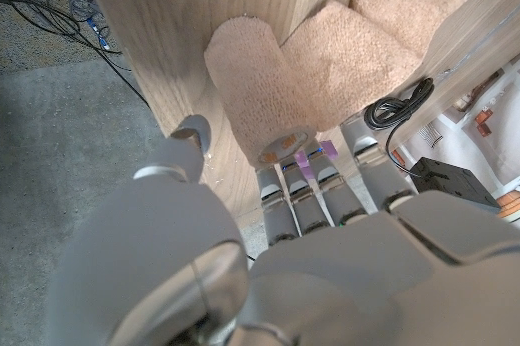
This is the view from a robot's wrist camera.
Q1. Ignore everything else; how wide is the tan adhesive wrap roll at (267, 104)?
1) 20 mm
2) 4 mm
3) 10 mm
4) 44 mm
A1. 4) 44 mm

